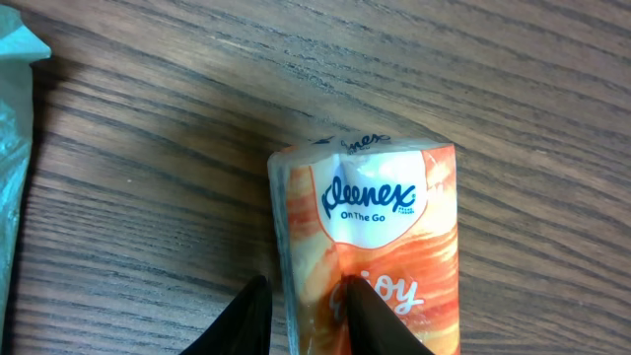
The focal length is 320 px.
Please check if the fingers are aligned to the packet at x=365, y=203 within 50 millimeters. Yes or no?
Yes.
